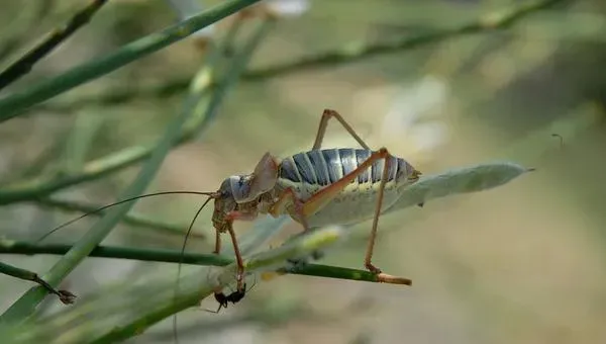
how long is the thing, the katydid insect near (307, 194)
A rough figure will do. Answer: 0.05 m
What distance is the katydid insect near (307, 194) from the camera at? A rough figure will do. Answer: 0.19 m
